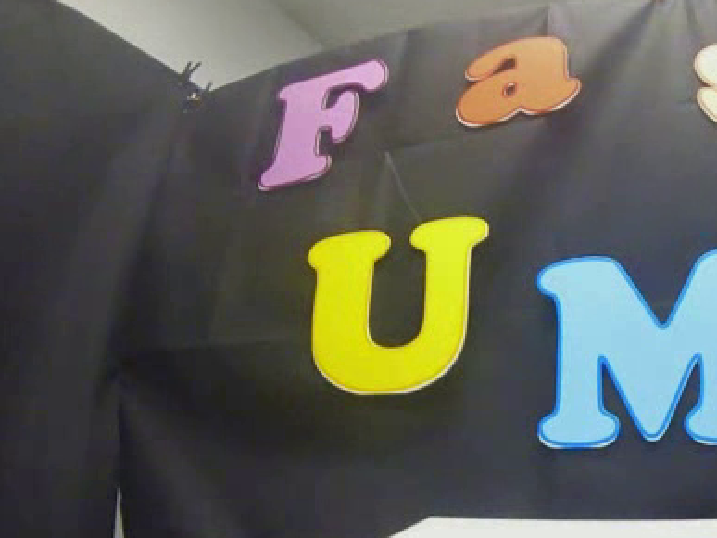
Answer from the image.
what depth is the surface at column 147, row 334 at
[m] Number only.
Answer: 1.165
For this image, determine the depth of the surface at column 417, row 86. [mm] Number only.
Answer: 1156
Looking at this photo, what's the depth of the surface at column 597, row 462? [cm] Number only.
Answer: 71.5
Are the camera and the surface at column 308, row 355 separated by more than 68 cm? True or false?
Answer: true
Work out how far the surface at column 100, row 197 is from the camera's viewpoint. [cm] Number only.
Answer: 114.8
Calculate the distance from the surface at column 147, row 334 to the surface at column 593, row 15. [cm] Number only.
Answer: 108.6
